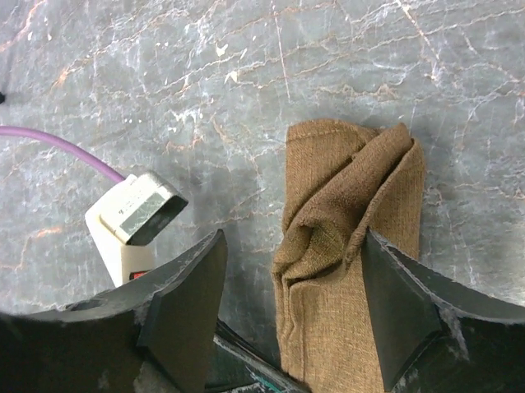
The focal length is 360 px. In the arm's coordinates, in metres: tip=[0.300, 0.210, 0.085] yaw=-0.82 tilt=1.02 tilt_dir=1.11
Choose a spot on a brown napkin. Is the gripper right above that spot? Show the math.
Brown napkin: pixel (355, 166)
Going straight down, the gripper lands at: (322, 234)
Gap right in the picture ≈ 0.014 m
Gap up in the picture ≈ 0.034 m
Picture right, in the arm's axes = (cos(yaw), sin(yaw)) = (cos(-0.82), sin(-0.82)) = (0.682, -0.731)
Picture up, in the arm's axes = (-sin(yaw), cos(yaw)) = (0.731, 0.682)
Move = gap right * picture right + gap up * picture up = 0.014 * (0.682, -0.731) + 0.034 * (0.731, 0.682) = (0.034, 0.013) m
New position = tip + move = (0.300, 0.210) + (0.034, 0.013) = (0.334, 0.223) m
Distance to move = sqrt(0.034^2 + 0.013^2) = 0.036 m
Lined up (within 0.02 m)? 0.036 >= 0.02, so no
